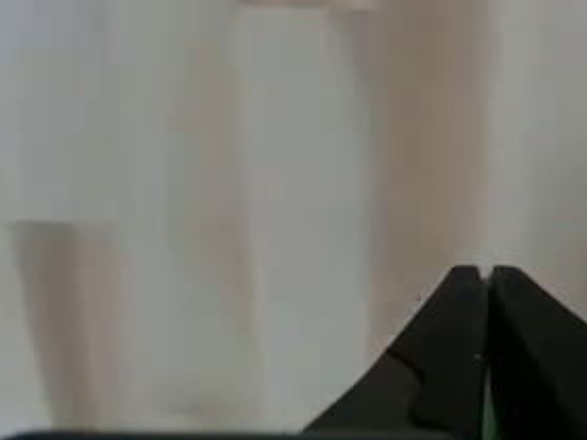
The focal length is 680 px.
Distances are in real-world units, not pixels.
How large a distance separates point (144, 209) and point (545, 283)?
14.7 centimetres

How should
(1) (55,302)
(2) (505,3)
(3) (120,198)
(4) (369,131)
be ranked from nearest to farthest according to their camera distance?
(2) (505,3)
(4) (369,131)
(3) (120,198)
(1) (55,302)

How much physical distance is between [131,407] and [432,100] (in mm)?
174

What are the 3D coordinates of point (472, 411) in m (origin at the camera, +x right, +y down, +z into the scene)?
(0.016, 0.017, 0.061)

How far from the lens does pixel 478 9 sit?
0.20 m

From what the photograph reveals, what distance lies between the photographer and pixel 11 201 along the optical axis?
26.5cm

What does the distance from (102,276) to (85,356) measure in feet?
0.12

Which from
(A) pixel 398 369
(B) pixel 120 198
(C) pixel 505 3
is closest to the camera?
(A) pixel 398 369

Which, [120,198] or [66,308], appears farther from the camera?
[66,308]

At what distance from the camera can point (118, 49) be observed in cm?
23.4

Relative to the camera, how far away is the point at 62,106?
0.25m

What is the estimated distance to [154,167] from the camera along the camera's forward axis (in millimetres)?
249

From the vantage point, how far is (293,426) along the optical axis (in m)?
0.28

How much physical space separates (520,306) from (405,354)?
0.84 inches

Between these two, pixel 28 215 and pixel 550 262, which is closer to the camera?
pixel 550 262

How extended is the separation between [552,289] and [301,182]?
0.10 metres

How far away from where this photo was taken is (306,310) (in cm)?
26.1

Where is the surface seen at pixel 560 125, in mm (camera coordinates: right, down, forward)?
(88, -31, 214)

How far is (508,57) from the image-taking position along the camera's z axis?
20.9cm

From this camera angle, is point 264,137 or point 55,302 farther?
point 55,302

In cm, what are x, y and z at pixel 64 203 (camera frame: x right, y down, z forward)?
(-7.9, -0.7, 26.2)

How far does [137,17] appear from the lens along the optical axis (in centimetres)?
22.9

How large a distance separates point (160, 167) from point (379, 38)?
89 millimetres
